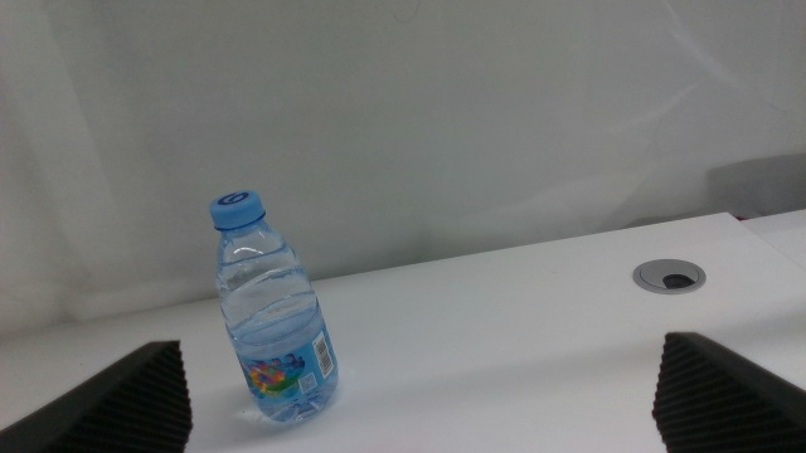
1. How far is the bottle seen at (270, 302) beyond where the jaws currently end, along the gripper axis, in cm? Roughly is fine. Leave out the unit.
23
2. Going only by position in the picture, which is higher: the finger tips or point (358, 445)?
the finger tips
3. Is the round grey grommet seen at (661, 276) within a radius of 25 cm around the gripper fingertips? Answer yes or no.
no
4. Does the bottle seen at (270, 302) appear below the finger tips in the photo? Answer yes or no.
no
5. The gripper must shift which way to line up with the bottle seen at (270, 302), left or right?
left
